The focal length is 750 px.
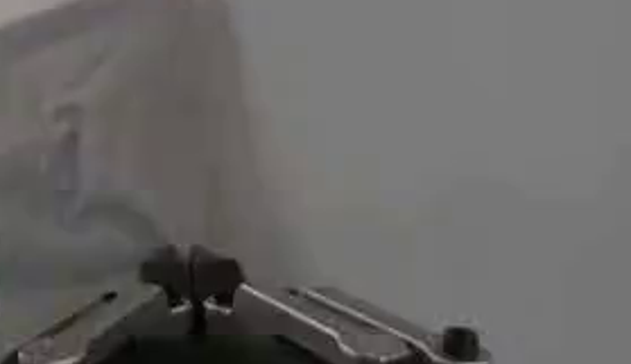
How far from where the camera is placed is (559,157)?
0.743ft

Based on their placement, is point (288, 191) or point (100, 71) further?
point (100, 71)

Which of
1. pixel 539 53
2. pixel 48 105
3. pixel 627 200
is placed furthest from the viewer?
pixel 48 105

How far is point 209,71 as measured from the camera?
0.967 feet

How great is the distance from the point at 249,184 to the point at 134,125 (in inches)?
2.09

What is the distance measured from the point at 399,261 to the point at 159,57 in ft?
0.437

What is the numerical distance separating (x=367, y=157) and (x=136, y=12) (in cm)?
13.3

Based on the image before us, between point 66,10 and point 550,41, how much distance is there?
0.211 meters

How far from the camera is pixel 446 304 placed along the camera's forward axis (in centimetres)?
21.4

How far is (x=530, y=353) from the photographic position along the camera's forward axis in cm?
20.1

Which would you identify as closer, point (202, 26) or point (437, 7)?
point (437, 7)

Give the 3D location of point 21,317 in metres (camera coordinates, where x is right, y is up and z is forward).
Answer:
(-0.103, -0.048, 0.253)

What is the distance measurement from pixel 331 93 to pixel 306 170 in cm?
3.2

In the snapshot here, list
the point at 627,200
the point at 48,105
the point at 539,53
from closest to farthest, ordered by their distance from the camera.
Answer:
the point at 627,200
the point at 539,53
the point at 48,105

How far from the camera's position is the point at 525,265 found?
0.212 meters

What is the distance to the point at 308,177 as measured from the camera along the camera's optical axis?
0.825 ft

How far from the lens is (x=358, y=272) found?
0.742 feet

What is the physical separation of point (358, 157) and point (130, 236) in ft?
0.265

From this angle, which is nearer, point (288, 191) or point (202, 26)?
point (288, 191)

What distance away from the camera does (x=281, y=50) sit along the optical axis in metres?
0.288

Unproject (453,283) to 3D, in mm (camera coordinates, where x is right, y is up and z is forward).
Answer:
(36, -27, 216)

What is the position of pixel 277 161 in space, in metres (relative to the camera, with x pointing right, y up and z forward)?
(-0.014, 0.007, 0.259)

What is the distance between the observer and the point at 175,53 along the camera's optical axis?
0.300 meters
